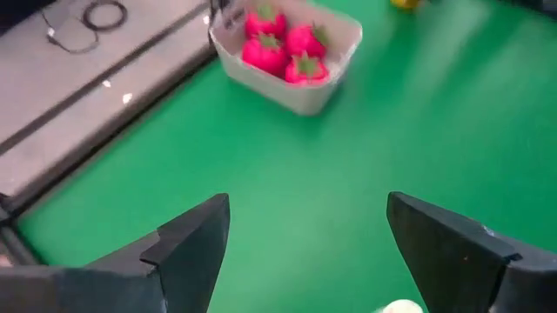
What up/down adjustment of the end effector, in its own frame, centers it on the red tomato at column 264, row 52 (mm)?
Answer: 62 mm up
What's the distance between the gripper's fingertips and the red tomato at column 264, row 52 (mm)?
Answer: around 351 mm
